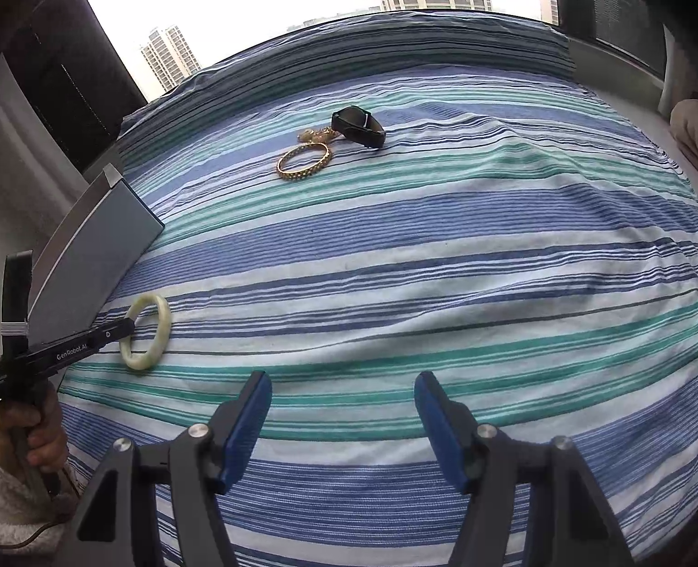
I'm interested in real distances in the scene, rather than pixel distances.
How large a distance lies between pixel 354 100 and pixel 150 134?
0.56m

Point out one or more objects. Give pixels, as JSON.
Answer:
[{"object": "black band", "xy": [359, 125]}, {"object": "gold bangle", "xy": [303, 161]}]

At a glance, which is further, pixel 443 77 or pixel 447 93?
pixel 443 77

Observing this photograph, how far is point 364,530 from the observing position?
10.9cm

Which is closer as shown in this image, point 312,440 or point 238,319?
point 312,440

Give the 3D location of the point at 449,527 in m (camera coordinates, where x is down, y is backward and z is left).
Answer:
(0.129, -0.099, -0.055)

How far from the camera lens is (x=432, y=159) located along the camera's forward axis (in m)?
0.25

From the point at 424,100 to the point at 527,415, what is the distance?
0.40 meters

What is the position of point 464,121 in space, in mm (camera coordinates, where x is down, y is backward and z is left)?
(-201, -282, -143)

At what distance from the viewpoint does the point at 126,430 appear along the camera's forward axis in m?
0.17

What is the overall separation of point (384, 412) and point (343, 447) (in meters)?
0.03

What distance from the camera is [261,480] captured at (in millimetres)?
137

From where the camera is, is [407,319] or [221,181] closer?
[407,319]

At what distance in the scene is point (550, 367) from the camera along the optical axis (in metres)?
0.13

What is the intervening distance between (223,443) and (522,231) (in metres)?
0.23

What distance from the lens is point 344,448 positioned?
0.14m

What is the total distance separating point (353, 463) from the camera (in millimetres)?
133

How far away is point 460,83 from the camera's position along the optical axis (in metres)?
0.36
